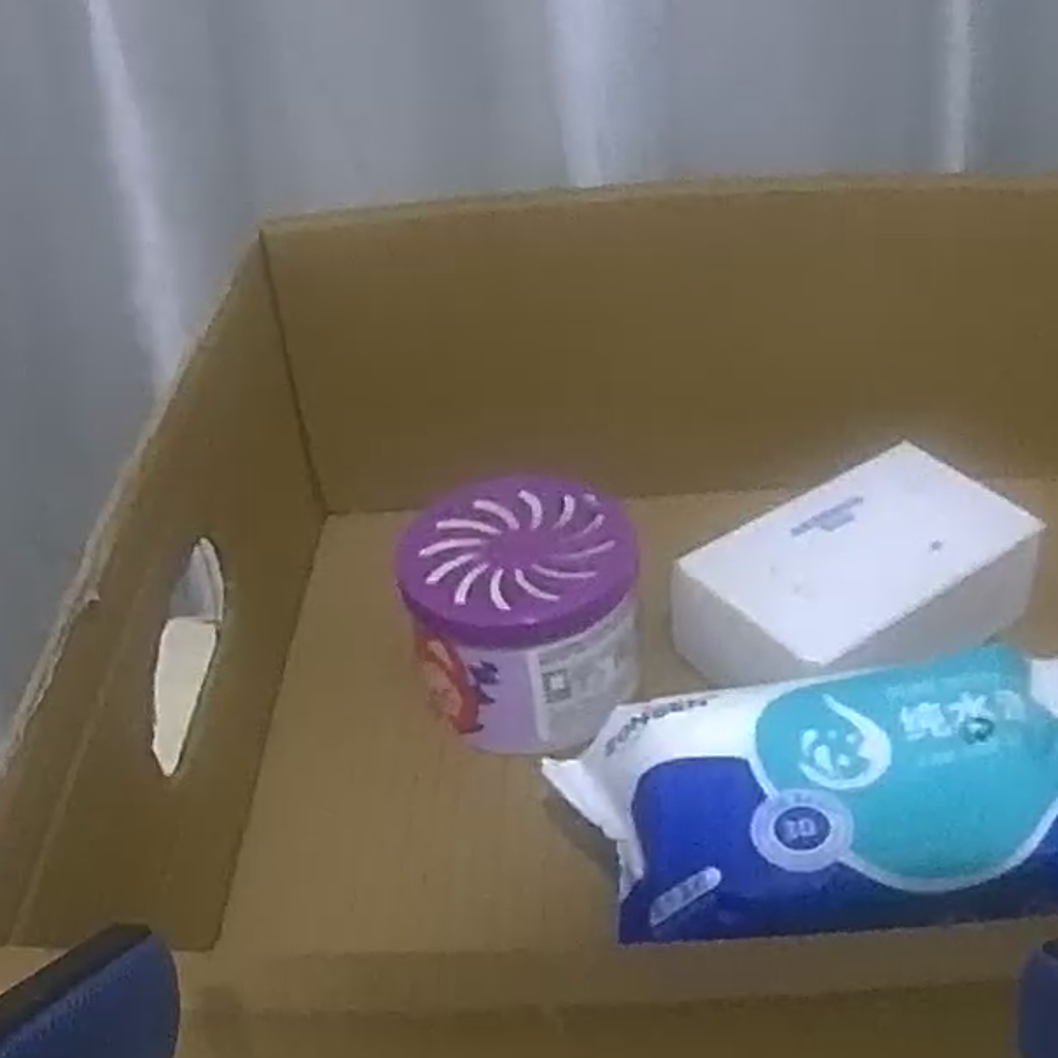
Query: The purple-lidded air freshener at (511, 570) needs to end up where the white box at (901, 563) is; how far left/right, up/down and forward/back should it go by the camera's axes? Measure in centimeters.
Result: right 11.6 centimetres / up 0.3 centimetres / forward 1.1 centimetres
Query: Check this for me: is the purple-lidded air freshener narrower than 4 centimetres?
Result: no
